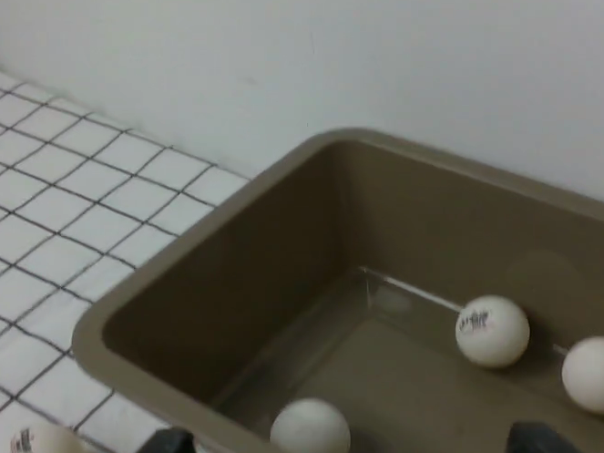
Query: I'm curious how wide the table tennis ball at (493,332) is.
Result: about 4.0 centimetres
